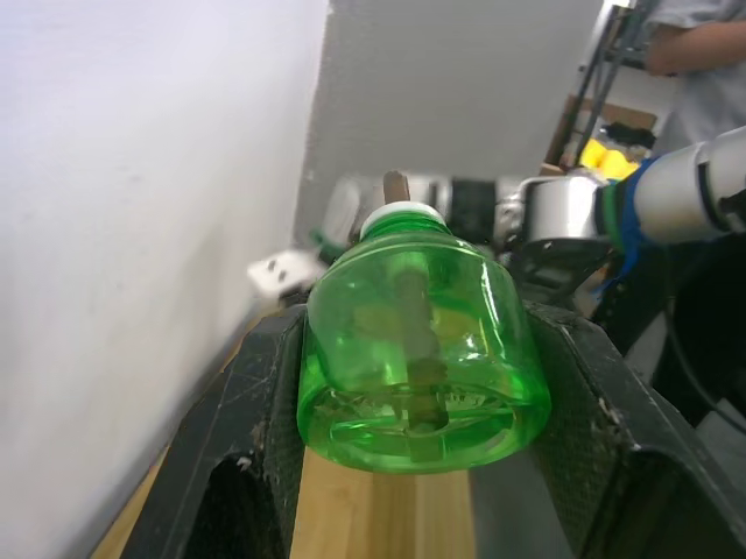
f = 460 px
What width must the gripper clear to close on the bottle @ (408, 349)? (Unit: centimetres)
4 centimetres
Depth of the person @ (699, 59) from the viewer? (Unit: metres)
0.90 metres
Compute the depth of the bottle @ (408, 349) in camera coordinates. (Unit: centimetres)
7 centimetres
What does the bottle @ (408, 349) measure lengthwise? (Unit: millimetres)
58 millimetres
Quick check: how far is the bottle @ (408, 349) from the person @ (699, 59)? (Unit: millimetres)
1134 millimetres
